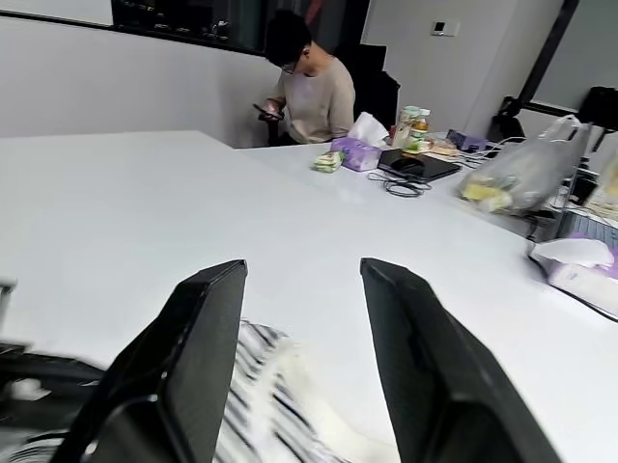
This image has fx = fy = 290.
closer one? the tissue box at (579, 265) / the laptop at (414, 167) The tissue box sits closer.
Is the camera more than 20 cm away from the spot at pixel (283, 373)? Yes
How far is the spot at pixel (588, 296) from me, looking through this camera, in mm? 458 mm, roughly.
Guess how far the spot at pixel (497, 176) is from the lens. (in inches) Looks like 29.6 in.
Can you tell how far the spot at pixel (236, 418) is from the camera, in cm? 23.3 cm, roughly.
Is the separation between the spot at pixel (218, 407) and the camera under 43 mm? No
